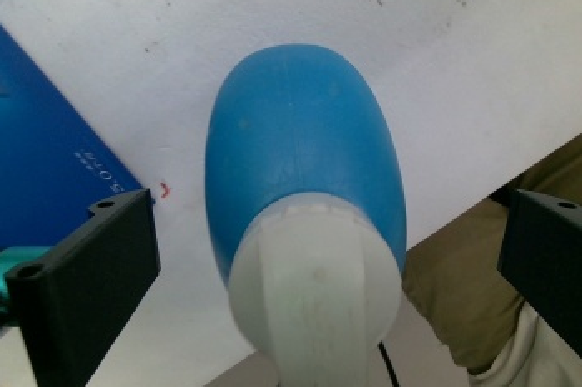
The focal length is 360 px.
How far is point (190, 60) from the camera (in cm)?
23.3
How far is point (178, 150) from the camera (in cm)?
24.9
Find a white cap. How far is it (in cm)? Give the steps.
Location: (315, 286)
Edges: (230, 293), (399, 293)
Size in pixels = 399 − 230 = 169 px
Actual size ≈ 2.6 cm
Depth = focal length × actual size / size in pixels = 360 × 2.6 / 169 = 5.5 cm
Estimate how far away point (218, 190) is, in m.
0.086
